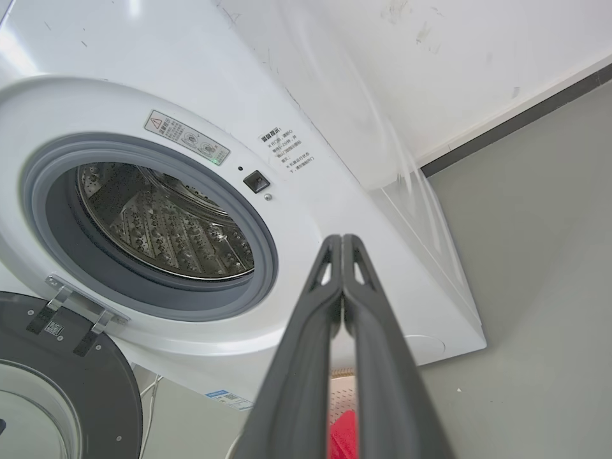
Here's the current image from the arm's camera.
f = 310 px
Seen from the camera, pixel 287,201 lies at a depth of 37.1 centimetres.
Seen from the camera, pixel 537,194 lies at a depth of 65.5 centimetres.
Seen from the camera, pixel 366,217 lies at a depth of 34.9 centimetres.
